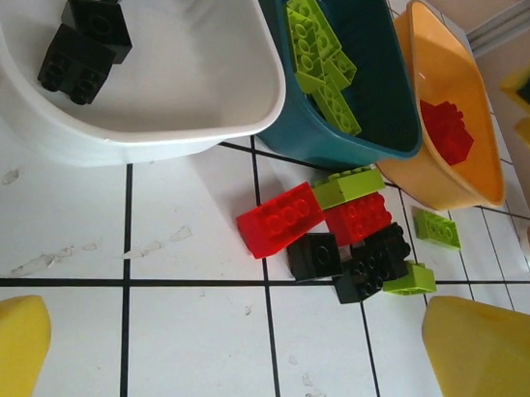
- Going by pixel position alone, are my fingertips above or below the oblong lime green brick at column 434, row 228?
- Below
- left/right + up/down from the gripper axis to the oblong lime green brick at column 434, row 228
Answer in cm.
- Right: 21.3cm, down: 15.6cm
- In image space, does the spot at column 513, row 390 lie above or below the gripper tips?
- Below
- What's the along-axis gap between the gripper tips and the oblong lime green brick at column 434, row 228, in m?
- 0.266m
